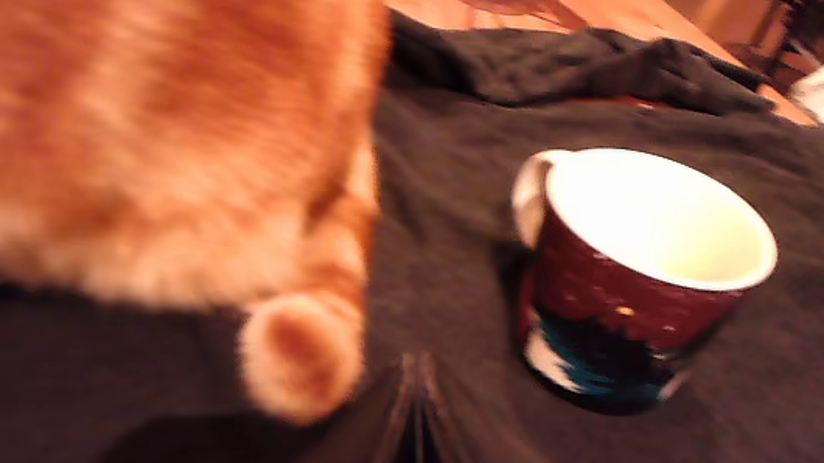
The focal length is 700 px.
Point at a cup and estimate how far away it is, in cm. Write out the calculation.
Pixel: (650, 250)
Edge pixels: (640, 152), (654, 403)
Size in pixels = sqrt((654 - 640)^2 + (403 - 152)^2) = 251 px
Physical size ≈ 10.1 cm
Distance from the camera = focal length * physical size / size in pixels = 700 * 10.1 / 251 = 28.2 cm
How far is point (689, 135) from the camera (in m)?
0.47
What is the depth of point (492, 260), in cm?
34.0
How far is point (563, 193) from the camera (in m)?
0.26
